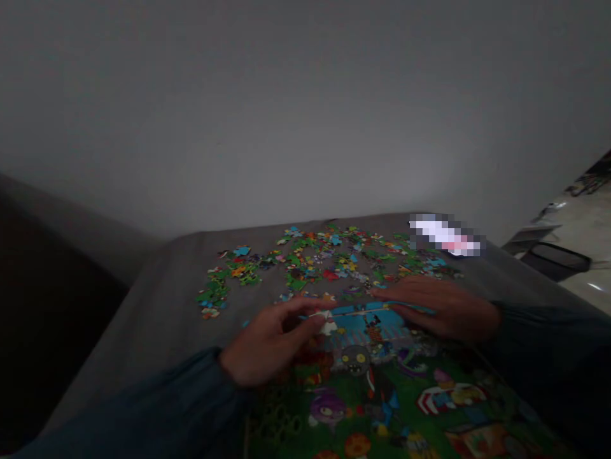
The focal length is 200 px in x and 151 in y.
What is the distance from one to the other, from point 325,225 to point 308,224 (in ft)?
0.141

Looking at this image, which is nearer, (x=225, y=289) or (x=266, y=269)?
(x=225, y=289)

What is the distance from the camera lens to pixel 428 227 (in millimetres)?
474

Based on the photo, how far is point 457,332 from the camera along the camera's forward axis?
0.674ft

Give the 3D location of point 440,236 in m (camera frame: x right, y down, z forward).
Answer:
(0.315, 0.023, 0.461)

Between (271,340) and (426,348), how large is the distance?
205 mm

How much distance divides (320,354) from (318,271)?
0.160 m

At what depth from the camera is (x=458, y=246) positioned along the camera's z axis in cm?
43.5

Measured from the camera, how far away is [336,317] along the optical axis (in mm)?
289

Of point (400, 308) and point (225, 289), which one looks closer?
point (400, 308)

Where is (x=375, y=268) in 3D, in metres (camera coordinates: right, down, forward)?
(0.130, 0.098, 0.374)

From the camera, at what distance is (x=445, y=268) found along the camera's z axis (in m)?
0.369

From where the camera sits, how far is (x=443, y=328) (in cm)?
21.4

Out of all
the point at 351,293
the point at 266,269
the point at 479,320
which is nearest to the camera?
the point at 479,320

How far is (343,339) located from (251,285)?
17.5 centimetres

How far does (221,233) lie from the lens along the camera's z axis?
1.569ft

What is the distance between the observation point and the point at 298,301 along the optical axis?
228mm

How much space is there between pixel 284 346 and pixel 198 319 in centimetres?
16.6

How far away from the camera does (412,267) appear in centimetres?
37.5

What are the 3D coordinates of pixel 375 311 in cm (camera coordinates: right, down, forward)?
(10.4, 16.2, 29.7)

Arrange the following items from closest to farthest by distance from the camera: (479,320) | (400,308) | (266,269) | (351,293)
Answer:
(479,320) < (400,308) < (351,293) < (266,269)

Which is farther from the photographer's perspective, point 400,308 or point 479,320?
point 400,308

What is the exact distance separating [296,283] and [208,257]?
0.610ft
